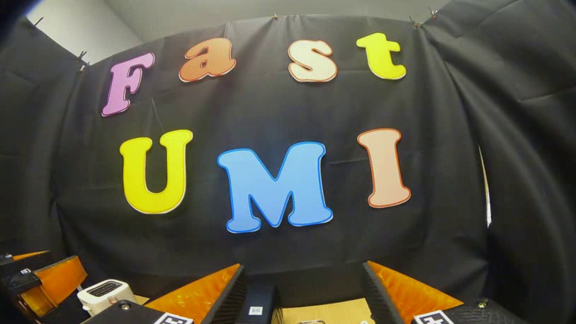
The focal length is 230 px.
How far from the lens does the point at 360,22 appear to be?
35.36 inches

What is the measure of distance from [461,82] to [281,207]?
3.203 ft

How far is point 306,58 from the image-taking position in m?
0.85

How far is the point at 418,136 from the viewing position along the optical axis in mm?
790

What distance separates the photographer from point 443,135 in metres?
0.76

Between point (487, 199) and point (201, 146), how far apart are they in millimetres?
1150

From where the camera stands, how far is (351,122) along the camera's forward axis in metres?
0.80

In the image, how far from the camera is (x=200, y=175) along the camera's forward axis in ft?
2.41

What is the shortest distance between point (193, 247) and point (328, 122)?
0.69 metres

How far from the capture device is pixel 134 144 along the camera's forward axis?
0.73 metres

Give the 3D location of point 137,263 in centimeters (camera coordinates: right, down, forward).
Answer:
(-59.8, 43.7, 65.7)

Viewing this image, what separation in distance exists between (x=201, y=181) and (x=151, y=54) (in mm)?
736

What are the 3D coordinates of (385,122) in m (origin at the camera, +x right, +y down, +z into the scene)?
(0.372, -0.175, 0.800)

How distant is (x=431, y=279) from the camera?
2.124 ft

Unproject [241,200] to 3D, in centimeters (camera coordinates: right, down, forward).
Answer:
(-15.5, 14.3, 72.5)

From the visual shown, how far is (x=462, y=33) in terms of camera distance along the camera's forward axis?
64.2 cm

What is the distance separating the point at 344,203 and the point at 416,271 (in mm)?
438

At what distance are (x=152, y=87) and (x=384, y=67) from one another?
0.99 m
